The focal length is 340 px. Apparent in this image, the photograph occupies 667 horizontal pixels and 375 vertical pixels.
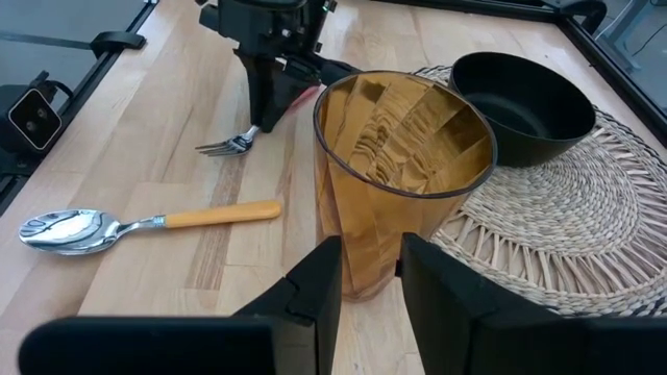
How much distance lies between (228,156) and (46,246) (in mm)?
161

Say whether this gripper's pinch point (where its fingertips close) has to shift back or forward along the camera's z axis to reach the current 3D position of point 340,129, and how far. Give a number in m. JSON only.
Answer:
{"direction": "forward", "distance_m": 0.089}

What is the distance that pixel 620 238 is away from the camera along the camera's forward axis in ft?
1.10

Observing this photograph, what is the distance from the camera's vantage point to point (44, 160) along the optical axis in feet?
1.02

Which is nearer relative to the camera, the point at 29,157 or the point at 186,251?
the point at 186,251

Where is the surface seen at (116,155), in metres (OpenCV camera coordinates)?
(-0.213, -0.033, 0.325)

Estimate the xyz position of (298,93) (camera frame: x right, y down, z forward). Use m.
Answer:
(-0.035, -0.092, 0.321)

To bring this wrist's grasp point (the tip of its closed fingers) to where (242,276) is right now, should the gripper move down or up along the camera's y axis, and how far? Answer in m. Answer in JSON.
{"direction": "down", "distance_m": 0.051}

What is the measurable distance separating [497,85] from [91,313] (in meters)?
0.49

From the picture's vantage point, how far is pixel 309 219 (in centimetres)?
30.8

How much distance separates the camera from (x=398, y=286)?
0.28m

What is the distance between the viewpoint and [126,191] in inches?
11.88

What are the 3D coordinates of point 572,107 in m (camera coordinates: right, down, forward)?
(0.275, -0.094, 0.385)

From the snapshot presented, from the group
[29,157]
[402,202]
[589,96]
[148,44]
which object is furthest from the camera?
[589,96]

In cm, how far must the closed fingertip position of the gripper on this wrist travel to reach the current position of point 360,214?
4.8

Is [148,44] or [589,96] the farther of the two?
[589,96]

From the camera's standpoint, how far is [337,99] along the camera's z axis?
180 millimetres

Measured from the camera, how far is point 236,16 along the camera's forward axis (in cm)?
28.1

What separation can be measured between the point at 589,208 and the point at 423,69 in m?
0.27

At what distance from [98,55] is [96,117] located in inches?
5.32

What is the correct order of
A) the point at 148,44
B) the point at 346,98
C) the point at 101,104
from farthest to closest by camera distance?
the point at 148,44 → the point at 101,104 → the point at 346,98

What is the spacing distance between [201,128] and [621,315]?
1.413 ft

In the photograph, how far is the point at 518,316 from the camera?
0.06 metres

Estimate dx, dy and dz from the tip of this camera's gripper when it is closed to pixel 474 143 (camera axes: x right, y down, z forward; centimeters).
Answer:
(6.3, -4.3, 6.7)

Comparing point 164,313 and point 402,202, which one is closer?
point 402,202

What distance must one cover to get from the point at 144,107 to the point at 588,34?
0.74 meters

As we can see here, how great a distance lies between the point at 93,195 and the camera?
0.29 metres
